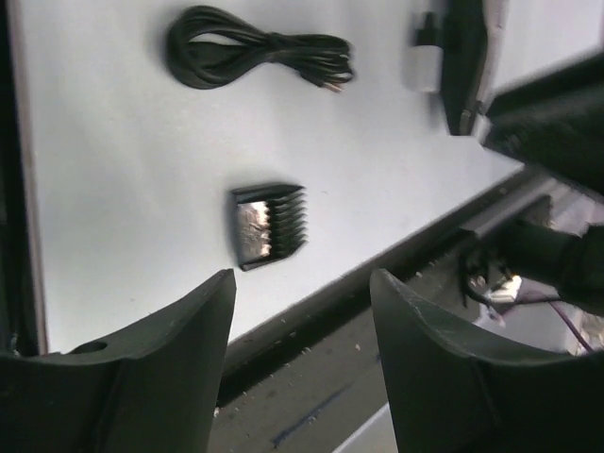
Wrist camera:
the surface at column 273, row 370 distance from lens: 267 mm.
far object the surface at column 395, row 135 vs the surface at column 291, row 22: The surface at column 395, row 135.
range to the surface at column 190, row 394: 94 mm.
shallower of the surface at column 125, row 82 and the surface at column 243, row 414: The surface at column 125, row 82.
distance from camera to the surface at column 368, row 421: 355 mm.
